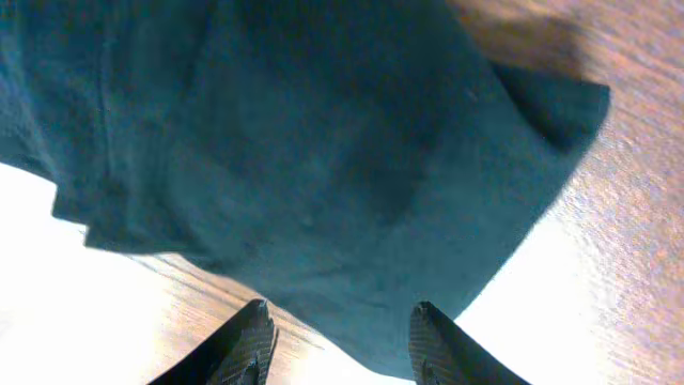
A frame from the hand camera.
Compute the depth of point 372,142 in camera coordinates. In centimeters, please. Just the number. 14.1
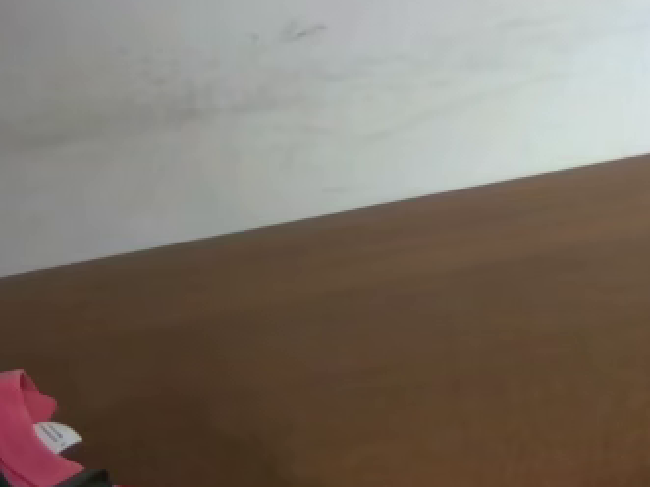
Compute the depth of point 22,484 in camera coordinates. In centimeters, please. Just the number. 27.3
